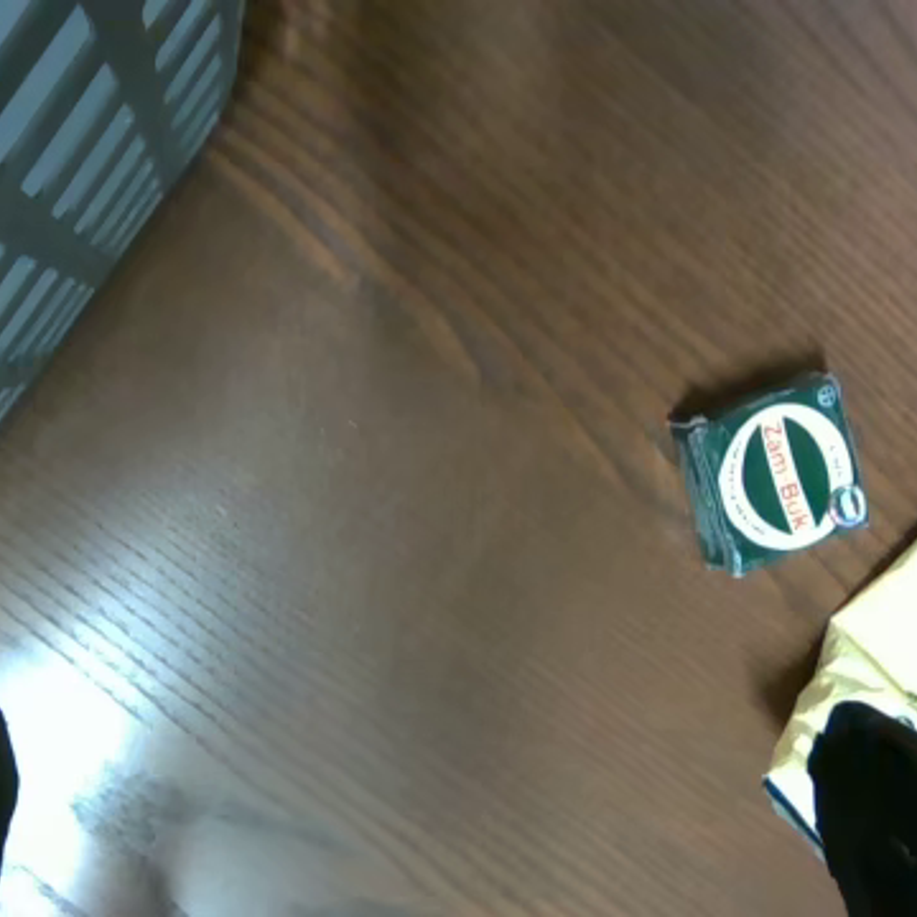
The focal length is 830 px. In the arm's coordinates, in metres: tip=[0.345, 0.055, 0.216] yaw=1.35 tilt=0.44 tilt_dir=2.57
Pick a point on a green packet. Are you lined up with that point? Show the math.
Green packet: at (770, 459)
Where the gripper would land: (307, 522)
Gap right in the image ≈ 0.175 m
Gap up in the image ≈ 0.026 m
Image right, in the arm's axes = (cos(yaw), sin(yaw)) = (cos(1.35), sin(1.35)) = (0.219, 0.976)
Image up, in the arm's axes = (-sin(yaw), cos(yaw)) = (-0.976, 0.219)
Move = gap right * image right + gap up * image up = 0.175 * (0.219, 0.976) + 0.026 * (-0.976, 0.219) = (0.013, 0.176) m
Goal = tip + move = (0.345, 0.055) + (0.013, 0.176) = (0.358, 0.231) m
Distance to move = sqrt(0.013^2 + 0.176^2) = 0.176 m
Lined up (within 0.02 m)? 0.176 >= 0.02, so no
